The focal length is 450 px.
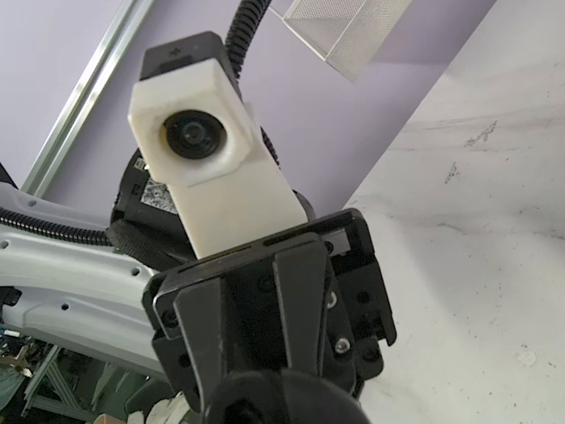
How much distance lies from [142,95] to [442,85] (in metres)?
0.58

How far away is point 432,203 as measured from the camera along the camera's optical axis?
0.53 metres

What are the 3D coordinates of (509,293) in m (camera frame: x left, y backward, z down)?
(-0.207, -0.377, 0.069)

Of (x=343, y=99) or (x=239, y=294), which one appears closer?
(x=239, y=294)

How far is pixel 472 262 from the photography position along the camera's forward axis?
1.413 feet

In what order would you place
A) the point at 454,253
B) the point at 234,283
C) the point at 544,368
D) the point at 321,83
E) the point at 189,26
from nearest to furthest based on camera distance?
the point at 234,283 → the point at 544,368 → the point at 454,253 → the point at 189,26 → the point at 321,83

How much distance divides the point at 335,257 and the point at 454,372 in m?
0.27

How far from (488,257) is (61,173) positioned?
0.60 meters

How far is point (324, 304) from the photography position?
157 millimetres

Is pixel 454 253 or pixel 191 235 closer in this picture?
pixel 191 235

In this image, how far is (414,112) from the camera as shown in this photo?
2.195ft

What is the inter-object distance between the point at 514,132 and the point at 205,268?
408mm

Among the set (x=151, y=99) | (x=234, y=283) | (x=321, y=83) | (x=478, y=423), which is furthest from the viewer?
(x=321, y=83)

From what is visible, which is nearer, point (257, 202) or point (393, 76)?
point (257, 202)

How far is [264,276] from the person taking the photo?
0.594 ft

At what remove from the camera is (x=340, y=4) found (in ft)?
2.00

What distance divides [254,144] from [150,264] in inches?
6.09

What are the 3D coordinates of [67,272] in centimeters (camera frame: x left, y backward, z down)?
(15.2, -35.0, 4.1)

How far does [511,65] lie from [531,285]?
0.942 feet

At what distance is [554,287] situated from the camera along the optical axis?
340mm

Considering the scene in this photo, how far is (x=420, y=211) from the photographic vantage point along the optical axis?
545 mm

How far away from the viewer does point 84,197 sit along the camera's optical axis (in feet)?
2.37

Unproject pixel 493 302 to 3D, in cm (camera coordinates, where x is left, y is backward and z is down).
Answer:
(-19.6, -38.9, 7.8)
